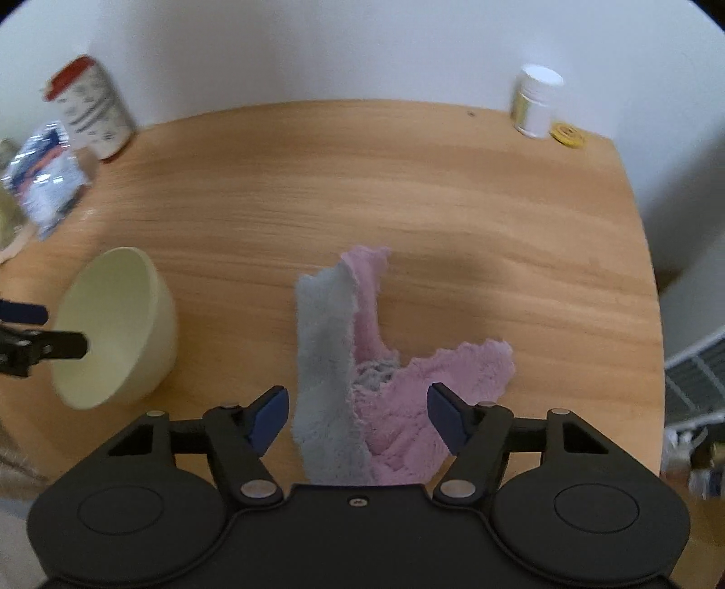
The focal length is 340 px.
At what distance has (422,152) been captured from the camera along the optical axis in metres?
0.31

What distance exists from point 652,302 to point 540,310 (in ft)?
0.39

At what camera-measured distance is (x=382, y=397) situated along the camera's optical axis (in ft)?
0.68

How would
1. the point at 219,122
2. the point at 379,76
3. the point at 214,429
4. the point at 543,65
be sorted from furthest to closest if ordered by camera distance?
the point at 219,122
the point at 379,76
the point at 543,65
the point at 214,429

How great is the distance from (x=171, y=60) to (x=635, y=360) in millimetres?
596

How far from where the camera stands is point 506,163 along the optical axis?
288 millimetres

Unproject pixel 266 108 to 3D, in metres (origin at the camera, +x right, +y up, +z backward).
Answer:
(-0.135, 0.270, -0.374)

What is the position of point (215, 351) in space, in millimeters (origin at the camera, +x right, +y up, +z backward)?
(-126, -32, -258)

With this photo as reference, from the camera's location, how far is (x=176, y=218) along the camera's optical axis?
1.068 ft

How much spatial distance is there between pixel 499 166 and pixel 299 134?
221mm

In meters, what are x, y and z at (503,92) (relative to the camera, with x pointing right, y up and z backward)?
(0.147, 0.240, -0.292)

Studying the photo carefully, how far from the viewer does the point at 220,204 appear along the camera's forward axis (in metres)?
0.32

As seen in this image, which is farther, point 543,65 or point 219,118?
point 219,118

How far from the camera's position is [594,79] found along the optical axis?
0.23 meters

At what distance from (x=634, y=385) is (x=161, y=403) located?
1.264 ft

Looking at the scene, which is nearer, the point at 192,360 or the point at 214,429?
the point at 214,429

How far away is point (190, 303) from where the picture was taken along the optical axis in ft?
0.92

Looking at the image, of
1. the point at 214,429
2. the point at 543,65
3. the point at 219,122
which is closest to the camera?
the point at 214,429

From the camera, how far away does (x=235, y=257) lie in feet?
0.95

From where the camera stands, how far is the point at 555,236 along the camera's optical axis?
0.25 m

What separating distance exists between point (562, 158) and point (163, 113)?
1.766 feet

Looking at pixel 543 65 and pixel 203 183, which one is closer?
pixel 543 65

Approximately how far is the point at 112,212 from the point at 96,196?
0.08 meters
